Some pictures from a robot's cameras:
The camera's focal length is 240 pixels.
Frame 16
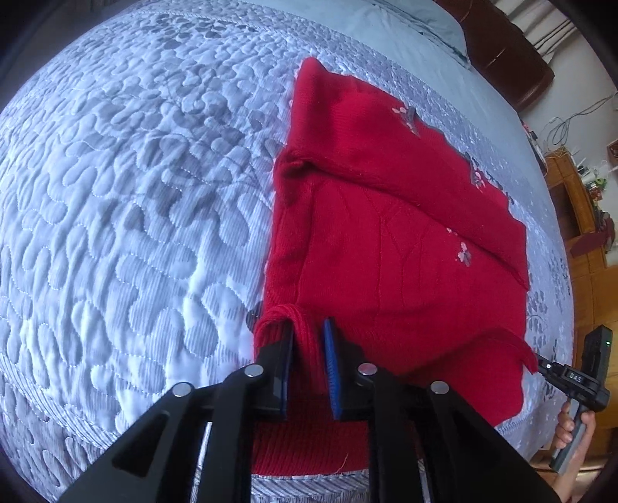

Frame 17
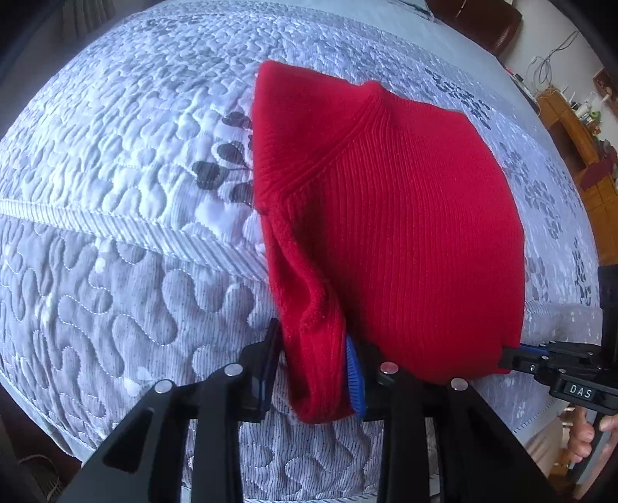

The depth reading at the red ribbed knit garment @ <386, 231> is 11.4 cm.
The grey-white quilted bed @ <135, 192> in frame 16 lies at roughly 11.5 cm from the camera.
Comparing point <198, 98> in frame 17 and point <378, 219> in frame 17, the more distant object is point <198, 98> in frame 17.
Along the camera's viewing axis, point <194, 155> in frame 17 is 13.3 cm out.
